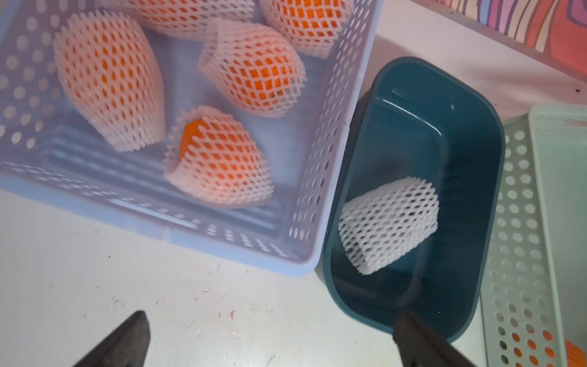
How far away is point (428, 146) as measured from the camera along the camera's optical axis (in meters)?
0.338

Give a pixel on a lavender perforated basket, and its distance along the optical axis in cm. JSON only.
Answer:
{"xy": [143, 231], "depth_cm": 16.1}

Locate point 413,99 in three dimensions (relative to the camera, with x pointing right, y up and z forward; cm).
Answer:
(14.0, 9.3, 31.5)

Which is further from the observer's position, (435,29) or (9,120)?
(435,29)

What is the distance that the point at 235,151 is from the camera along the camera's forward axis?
0.203 m

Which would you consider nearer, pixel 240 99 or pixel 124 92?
pixel 124 92

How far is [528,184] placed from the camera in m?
0.289

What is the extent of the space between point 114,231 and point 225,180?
12.4cm

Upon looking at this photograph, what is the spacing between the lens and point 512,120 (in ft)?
0.991

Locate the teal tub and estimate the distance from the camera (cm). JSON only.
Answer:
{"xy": [490, 179], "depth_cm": 28.8}

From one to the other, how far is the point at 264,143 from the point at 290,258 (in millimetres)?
125

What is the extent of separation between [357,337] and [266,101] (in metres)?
0.253

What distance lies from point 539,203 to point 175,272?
1.203ft

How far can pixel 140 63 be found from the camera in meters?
0.193

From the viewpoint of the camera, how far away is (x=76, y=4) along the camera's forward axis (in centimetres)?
19.4

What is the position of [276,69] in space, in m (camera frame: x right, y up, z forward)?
(-0.016, 0.092, 0.220)

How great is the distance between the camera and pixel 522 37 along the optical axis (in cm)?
43.8

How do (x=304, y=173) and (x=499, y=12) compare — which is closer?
(x=304, y=173)

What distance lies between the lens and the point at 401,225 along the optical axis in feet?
0.855
